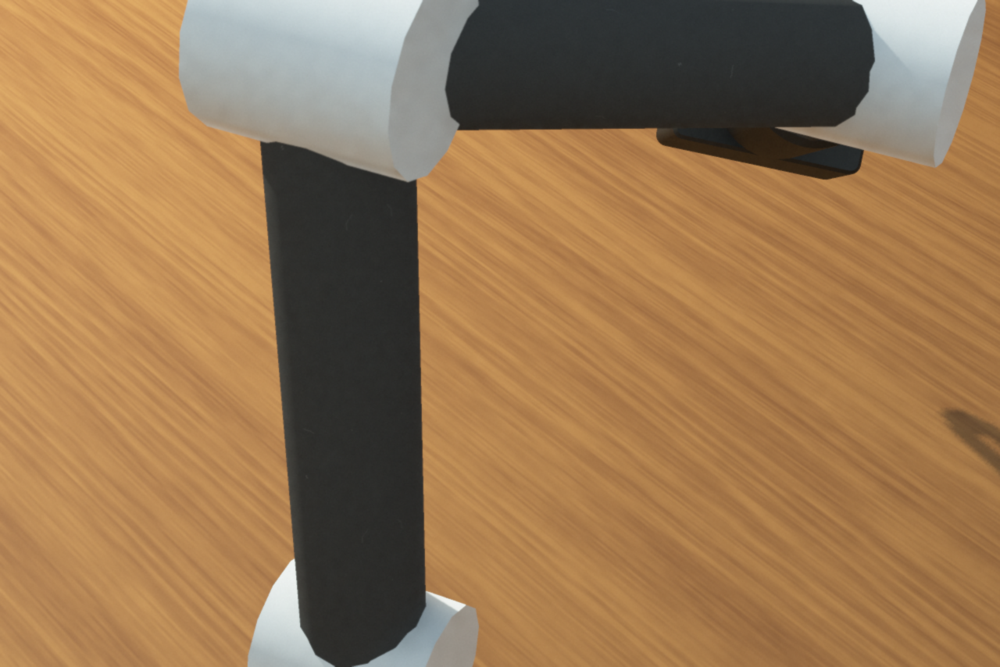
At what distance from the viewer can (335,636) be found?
2.466ft

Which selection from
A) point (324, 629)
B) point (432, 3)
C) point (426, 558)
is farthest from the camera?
point (426, 558)

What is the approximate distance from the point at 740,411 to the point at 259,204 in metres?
0.33

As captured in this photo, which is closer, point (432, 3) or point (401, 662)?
point (432, 3)

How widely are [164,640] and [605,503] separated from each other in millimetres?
230

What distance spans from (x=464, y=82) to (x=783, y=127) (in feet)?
0.59

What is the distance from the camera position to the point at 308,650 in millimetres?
767

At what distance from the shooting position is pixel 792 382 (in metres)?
1.09

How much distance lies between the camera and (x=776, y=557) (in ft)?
3.24

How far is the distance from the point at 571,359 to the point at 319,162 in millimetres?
502

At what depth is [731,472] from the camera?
1032 mm

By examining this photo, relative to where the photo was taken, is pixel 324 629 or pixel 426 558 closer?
pixel 324 629

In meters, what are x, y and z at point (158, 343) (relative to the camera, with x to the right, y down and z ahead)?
(-0.188, 0.005, 1.105)

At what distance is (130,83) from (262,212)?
0.560 ft

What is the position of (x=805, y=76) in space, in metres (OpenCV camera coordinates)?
(0.105, -0.089, 0.694)

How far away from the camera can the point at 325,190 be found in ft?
2.02

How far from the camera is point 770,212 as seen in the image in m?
1.21

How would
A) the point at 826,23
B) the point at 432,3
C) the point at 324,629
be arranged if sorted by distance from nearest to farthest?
the point at 432,3
the point at 826,23
the point at 324,629

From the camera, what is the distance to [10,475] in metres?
1.02

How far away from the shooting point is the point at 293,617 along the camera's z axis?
0.77m

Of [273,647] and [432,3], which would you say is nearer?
[432,3]

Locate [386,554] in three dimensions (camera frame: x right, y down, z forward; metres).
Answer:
(-0.041, 0.080, 0.725)

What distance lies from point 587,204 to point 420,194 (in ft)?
0.33
